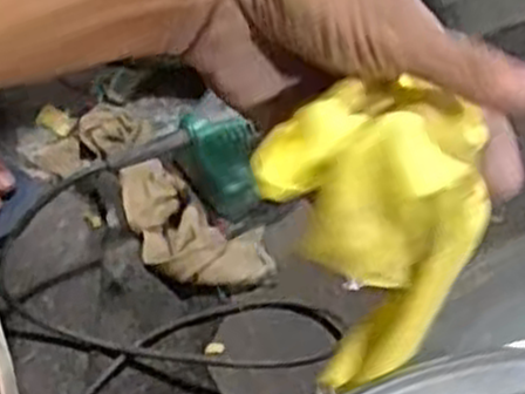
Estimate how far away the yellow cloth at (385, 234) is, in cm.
36.8
